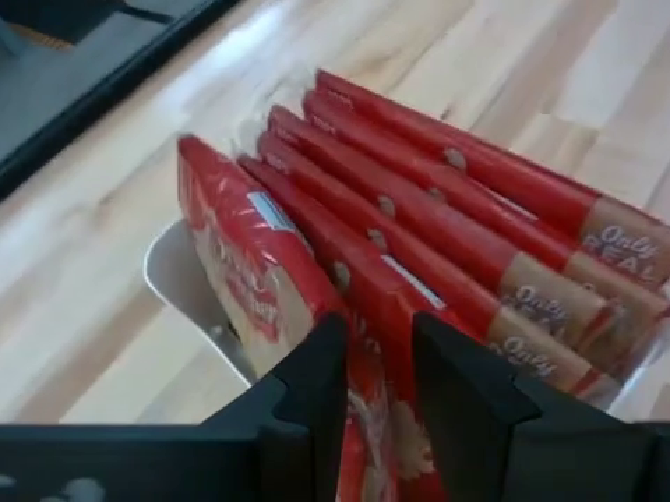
the popcorn bags @ <441, 237> from gripper fingertips: 55 mm
